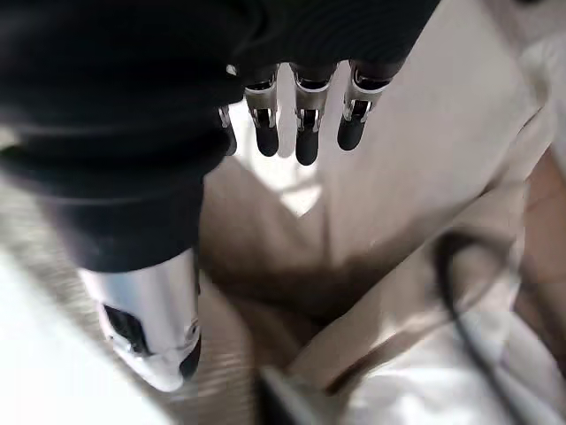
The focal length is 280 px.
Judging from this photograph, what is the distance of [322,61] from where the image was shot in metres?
0.072

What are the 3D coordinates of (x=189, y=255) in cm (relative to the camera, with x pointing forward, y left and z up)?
(10.2, 2.9, -1.1)

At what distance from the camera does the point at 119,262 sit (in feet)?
0.257

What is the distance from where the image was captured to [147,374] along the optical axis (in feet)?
0.405

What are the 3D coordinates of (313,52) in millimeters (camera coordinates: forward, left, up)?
(68, -11, 42)

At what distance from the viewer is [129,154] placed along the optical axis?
0.059m

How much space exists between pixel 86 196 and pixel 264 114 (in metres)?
0.124

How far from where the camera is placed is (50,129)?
0.163 ft

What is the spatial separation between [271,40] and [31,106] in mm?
48

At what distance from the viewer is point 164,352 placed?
118 mm

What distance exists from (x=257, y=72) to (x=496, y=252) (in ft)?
0.852

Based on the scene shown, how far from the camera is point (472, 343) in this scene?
9.17 inches

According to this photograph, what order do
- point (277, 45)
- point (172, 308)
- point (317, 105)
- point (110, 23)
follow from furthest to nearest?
point (317, 105)
point (172, 308)
point (277, 45)
point (110, 23)

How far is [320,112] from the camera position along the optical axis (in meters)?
0.167

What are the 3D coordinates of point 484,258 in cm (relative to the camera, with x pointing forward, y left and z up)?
(25.2, -19.3, -2.9)

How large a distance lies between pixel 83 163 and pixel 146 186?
12mm

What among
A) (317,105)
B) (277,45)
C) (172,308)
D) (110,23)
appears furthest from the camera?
(317,105)

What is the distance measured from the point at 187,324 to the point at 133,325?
0.021 m

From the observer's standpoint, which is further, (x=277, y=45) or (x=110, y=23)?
(x=277, y=45)

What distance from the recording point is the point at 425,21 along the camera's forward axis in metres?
0.071

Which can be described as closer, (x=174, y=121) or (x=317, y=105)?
(x=174, y=121)

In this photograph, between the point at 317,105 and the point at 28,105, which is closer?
the point at 28,105

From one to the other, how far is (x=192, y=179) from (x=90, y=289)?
51 millimetres
